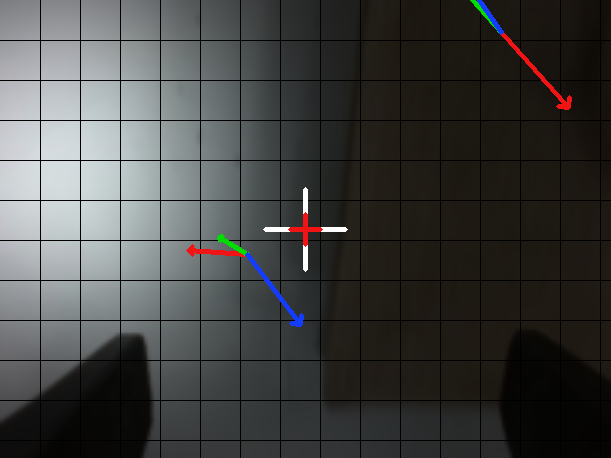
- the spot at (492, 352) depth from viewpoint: 0.323 m.
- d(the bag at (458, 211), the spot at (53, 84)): 0.229 m.
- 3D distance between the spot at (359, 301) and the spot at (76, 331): 0.176 m.
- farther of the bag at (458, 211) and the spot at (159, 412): The spot at (159, 412).
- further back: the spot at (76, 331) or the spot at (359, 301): The spot at (76, 331).
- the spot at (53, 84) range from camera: 0.318 m.
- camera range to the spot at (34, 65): 0.316 m.
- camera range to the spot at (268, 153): 0.332 m.
